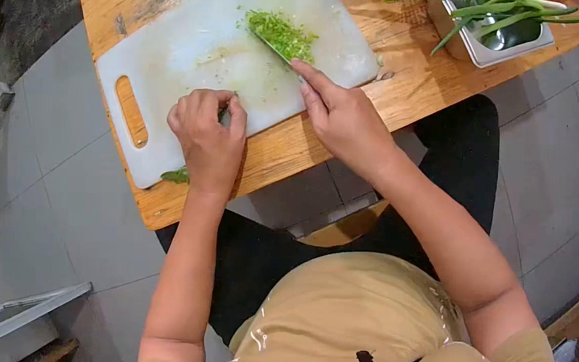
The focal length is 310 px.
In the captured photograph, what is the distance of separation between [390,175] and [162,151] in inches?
12.48

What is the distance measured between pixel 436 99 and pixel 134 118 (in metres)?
0.458

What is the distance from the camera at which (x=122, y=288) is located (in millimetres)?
1192

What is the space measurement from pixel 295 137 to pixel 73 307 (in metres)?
1.474

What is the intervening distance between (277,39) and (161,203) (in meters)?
0.295

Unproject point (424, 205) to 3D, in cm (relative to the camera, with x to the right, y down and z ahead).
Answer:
(14.4, 2.6, 31.0)

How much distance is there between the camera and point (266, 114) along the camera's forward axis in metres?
0.418

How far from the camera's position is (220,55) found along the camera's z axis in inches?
16.43

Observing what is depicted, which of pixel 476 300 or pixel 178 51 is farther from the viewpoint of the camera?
pixel 178 51

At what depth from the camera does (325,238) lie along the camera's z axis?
570 millimetres

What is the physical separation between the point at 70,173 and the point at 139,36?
3.454ft

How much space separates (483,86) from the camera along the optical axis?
1.305ft

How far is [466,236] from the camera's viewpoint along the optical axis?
303mm

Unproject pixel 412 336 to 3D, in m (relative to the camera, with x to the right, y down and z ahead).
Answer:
(0.133, 0.162, 0.282)

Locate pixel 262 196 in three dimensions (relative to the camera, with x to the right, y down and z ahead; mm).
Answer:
(-91, 54, 1069)

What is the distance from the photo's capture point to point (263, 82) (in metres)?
0.412

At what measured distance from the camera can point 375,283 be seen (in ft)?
1.152

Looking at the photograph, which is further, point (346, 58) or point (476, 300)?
point (346, 58)

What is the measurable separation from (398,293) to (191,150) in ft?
0.995

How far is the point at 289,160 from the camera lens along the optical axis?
1.402ft
